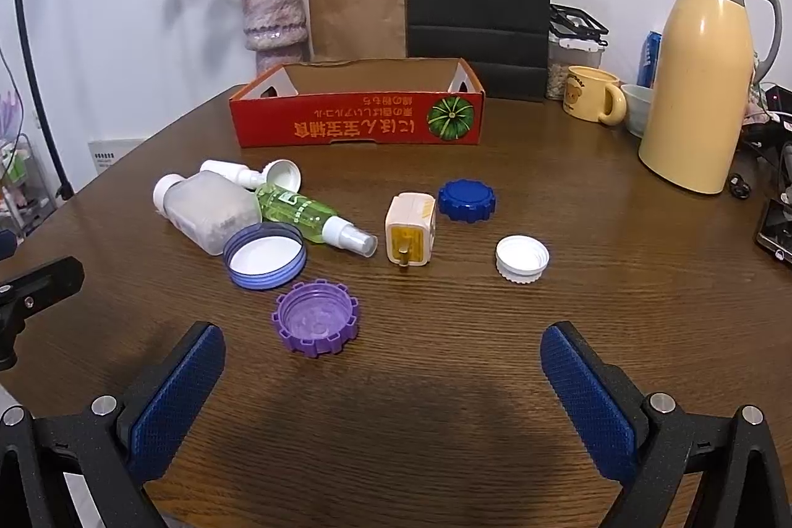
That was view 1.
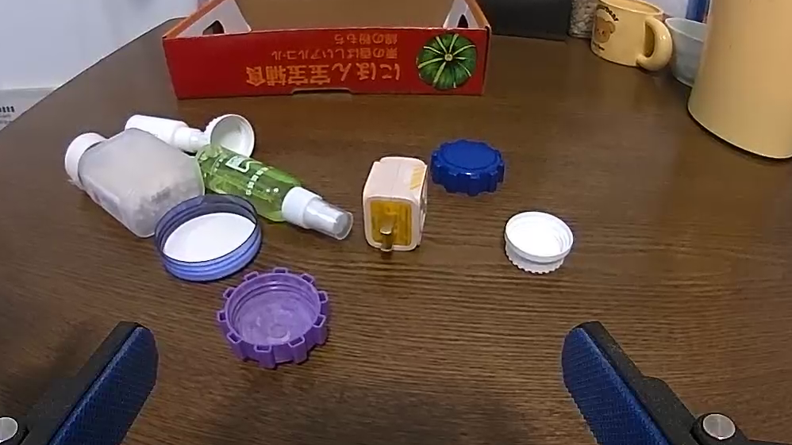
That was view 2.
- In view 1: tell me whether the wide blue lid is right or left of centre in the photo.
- Left
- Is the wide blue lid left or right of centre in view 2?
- Left
